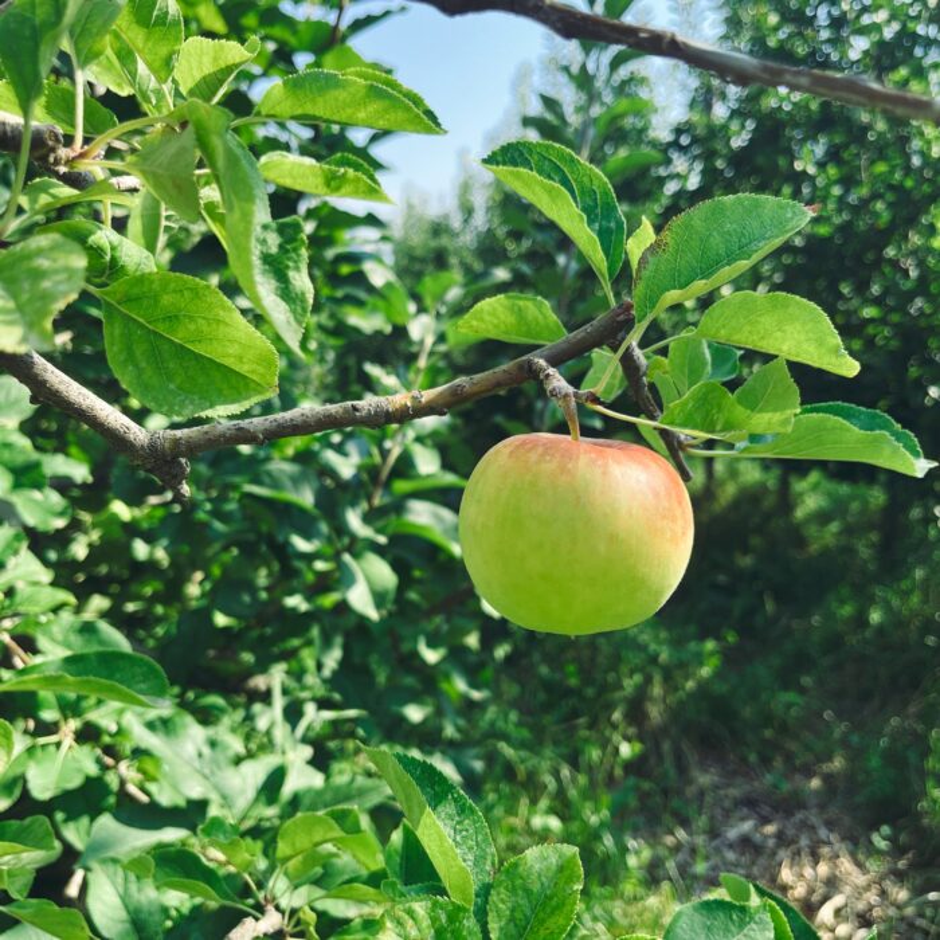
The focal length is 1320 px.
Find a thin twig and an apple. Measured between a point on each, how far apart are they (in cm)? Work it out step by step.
Thin twig: at (650, 403), depth ~ 44.1 cm
Apple: at (575, 533), depth ~ 43.9 cm
Offset in the image plane ~ 5.0 cm
Depth offset = 44.1 - 43.9 = 0.2 cm
Total distance = sqrt(offset in the image plane**2 + depth offset**2) = sqrt(5.0**2 + 0.2**2) = 5.0 cm
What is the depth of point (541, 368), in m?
0.398
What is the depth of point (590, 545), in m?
0.438
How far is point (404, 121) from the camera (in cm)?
35.5
